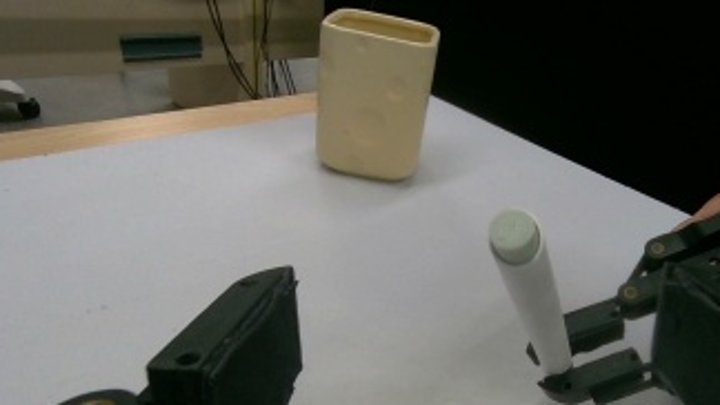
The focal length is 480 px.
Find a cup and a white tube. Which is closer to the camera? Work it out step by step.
Cup: at (378, 47), depth ≈ 32.5 cm
White tube: at (516, 236), depth ≈ 10.8 cm
Comparison: 10.8 < 32.5
Closer: white tube
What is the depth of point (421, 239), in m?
0.337
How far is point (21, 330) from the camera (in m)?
0.218
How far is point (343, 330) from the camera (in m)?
0.254
